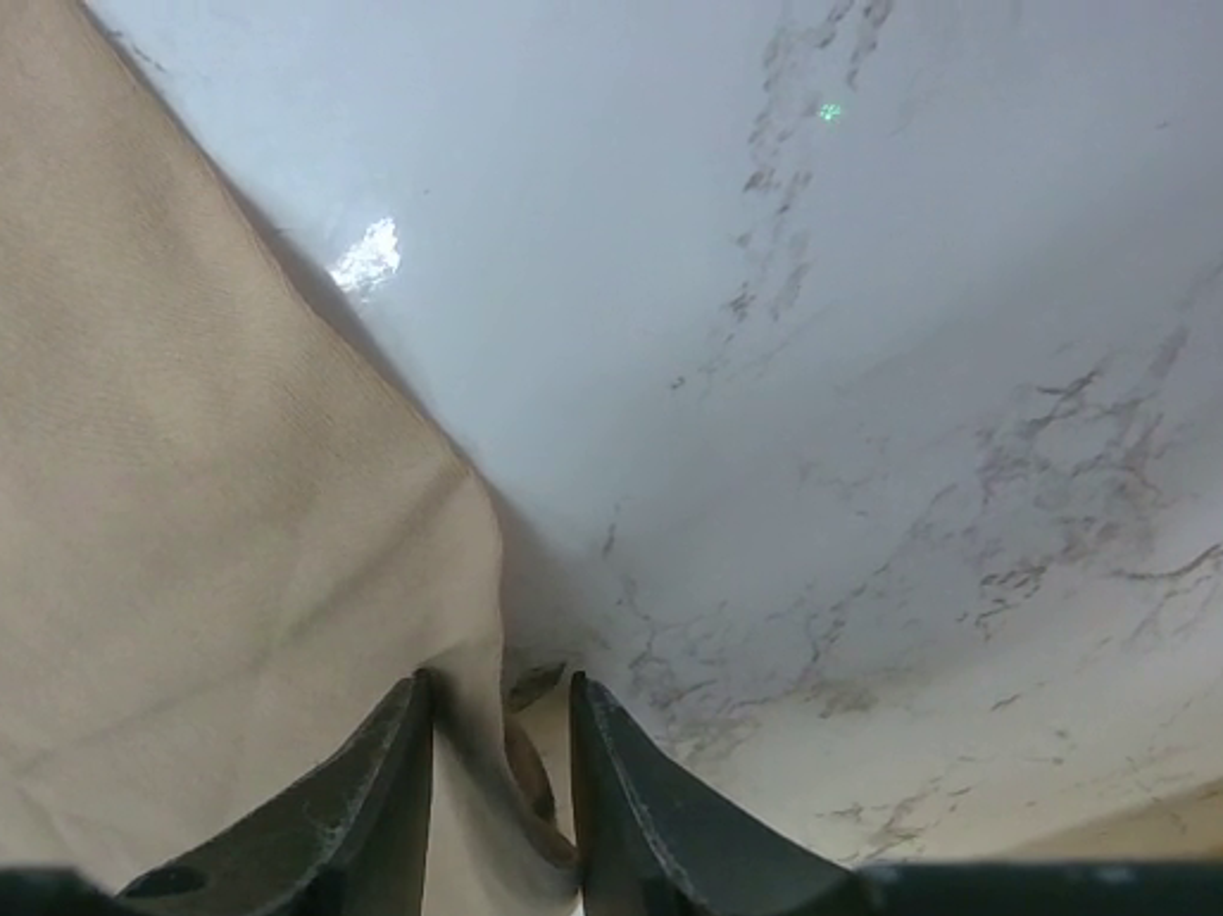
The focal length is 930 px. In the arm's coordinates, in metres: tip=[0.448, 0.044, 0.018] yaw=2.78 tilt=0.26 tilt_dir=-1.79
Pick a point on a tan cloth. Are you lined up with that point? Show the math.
Tan cloth: at (105, 541)
Where the gripper would land: (500, 702)
Error right in the picture ≈ -0.059 m
Error up in the picture ≈ 0.027 m
Picture right, in the arm's axes = (cos(yaw), sin(yaw)) = (cos(2.78), sin(2.78)) = (-0.935, 0.354)
Picture up, in the arm's axes = (-sin(yaw), cos(yaw)) = (-0.354, -0.935)
Move = error right × picture right + error up × picture up = -0.059 × (-0.935, 0.354) + 0.027 × (-0.354, -0.935) = (0.046, -0.046) m
Goal = tip + move = (0.448, 0.044) + (0.046, -0.046) = (0.494, -0.002) m
Length of the move = √(0.046² + (-0.046)²) = 0.065 m
Lined up (within 0.02 m)? 0.065 ≥ 0.02, so no
